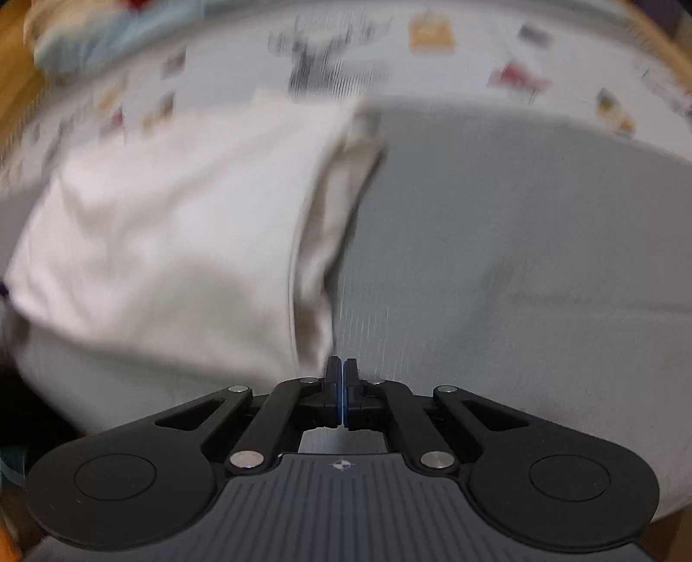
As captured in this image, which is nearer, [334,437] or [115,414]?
[334,437]

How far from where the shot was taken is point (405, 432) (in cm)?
6.7

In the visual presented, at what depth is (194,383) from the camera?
0.230 meters

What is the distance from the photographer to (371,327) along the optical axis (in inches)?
8.81

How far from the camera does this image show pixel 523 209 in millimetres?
234

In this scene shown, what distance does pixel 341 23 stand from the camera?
385 mm

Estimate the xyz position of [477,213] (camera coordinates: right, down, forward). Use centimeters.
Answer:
(10.7, -6.1, 24.0)

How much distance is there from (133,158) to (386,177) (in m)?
0.266

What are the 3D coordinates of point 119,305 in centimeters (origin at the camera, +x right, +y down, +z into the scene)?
(-21.6, 1.6, 25.7)

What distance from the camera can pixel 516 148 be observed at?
0.837 ft

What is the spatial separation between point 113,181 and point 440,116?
35.2 centimetres

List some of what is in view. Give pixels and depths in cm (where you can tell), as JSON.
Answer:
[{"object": "grey cloth", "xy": [518, 260], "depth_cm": 22.1}, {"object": "light blue fabric", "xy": [95, 35]}]

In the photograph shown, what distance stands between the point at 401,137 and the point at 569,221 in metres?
0.172

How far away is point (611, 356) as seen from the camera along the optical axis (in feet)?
0.597

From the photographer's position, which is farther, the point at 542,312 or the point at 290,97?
the point at 290,97

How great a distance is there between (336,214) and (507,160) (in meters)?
0.167

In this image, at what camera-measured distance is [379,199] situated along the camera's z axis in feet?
0.847
